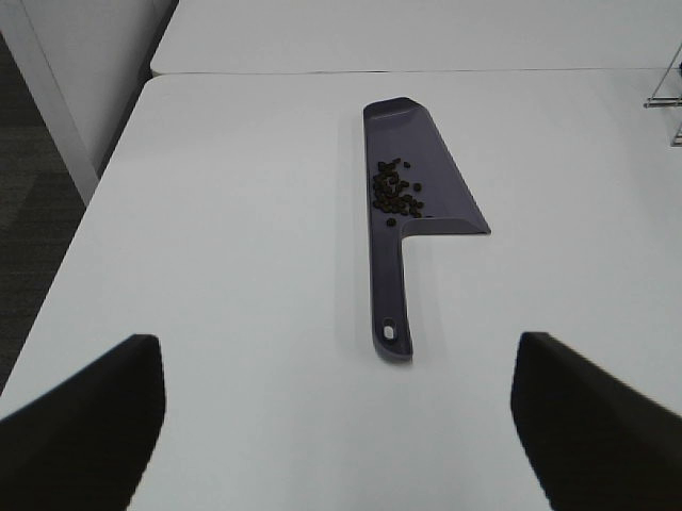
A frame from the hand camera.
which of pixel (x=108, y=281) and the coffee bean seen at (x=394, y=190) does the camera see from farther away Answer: The coffee bean seen at (x=394, y=190)
